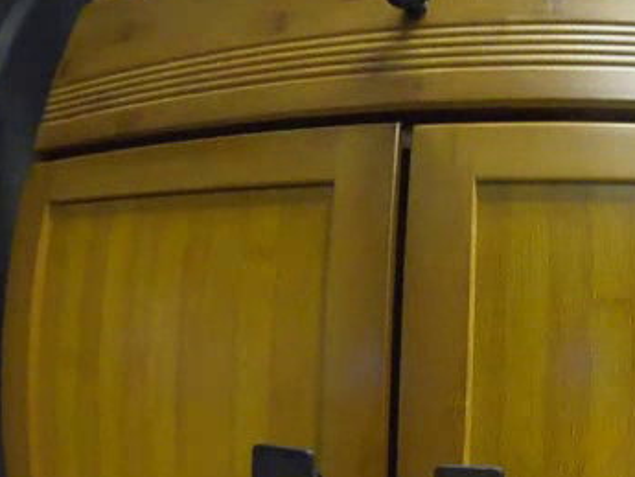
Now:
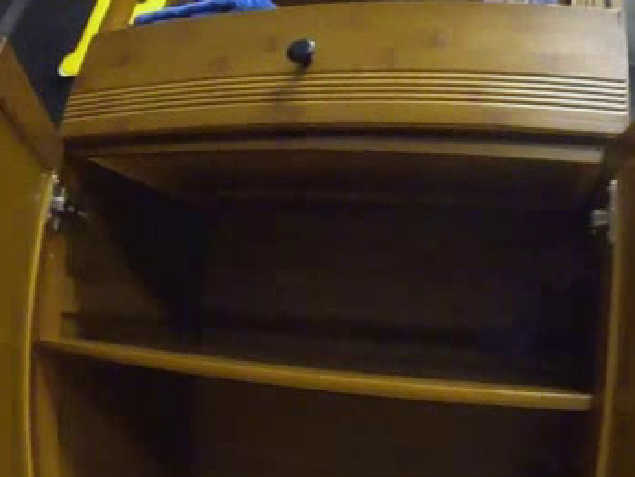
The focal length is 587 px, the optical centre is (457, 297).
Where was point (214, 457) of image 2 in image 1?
out of view
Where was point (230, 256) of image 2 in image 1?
hidden
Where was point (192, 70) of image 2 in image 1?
[232, 36]
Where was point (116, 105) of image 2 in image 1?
[119, 96]
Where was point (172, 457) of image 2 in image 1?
out of view
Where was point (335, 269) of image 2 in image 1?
hidden
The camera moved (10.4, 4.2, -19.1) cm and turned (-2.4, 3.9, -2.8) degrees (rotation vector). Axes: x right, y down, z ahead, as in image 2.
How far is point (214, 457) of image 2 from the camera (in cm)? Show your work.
In image 1: out of view, so can't triangulate
Depth: about 81.0 cm
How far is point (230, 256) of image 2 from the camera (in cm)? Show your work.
In image 1: hidden, so can't triangulate
Depth: about 83.7 cm
